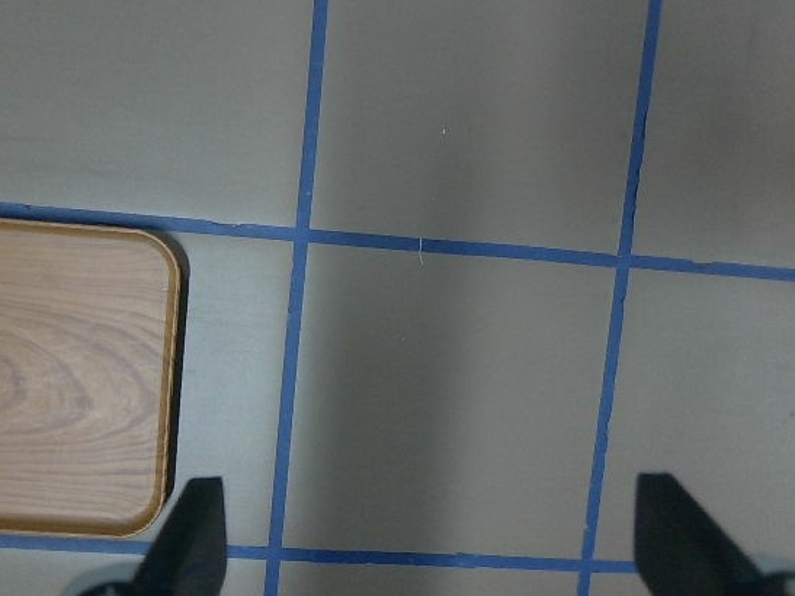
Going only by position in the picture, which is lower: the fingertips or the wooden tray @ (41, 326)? The fingertips are lower in the picture.
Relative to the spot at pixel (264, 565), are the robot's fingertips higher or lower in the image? In the image, the robot's fingertips appear higher than the spot at pixel (264, 565).
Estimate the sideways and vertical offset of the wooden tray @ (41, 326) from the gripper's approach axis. It's 9.7 inches to the left and 1.2 inches down in the gripper's frame.
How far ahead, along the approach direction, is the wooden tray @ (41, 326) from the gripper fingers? Estimated 12.4 inches.
